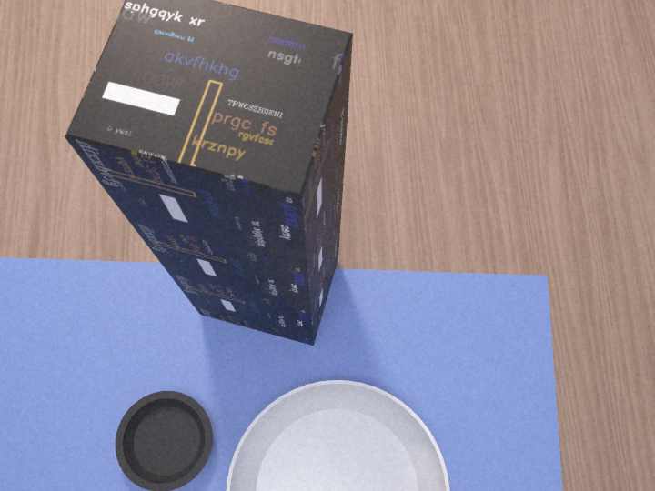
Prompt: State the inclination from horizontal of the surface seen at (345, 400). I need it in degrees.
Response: 47°.

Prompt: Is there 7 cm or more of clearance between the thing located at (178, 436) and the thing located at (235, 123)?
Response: No.

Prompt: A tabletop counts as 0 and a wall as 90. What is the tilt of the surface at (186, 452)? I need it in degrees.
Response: 0°.

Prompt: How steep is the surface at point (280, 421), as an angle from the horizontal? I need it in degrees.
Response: 47°.

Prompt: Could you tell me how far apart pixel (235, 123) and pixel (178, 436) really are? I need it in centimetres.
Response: 24 cm.

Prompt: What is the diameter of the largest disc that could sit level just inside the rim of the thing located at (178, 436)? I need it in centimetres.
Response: 4 cm.

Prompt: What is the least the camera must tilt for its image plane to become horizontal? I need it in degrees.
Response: 19°.

